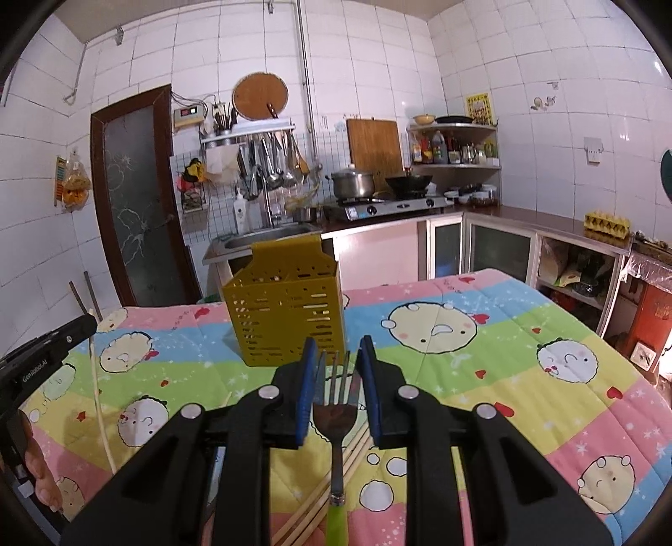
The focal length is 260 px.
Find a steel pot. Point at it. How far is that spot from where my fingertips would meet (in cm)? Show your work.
Where the fingertips would meet: pixel (339, 347), depth ~ 12.9 cm
Steel pot: pixel (353, 182), depth ~ 138.2 cm
Ahead = object depth - fingertip depth = 138.2 - 12.9 = 125.3 cm
Right of the fingertips ~ 9.1 cm
Down from the fingertips ~ -55.5 cm
Straight-line distance = sqrt(ahead**2 + right**2 + down**2) = sqrt(125.3**2 + 9.1**2 + (-55.5)**2) = 137.3 cm
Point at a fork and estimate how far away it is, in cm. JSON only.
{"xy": [330, 423], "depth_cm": 9.9}
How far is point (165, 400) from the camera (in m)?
0.279
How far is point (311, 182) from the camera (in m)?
1.638
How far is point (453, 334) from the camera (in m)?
0.355
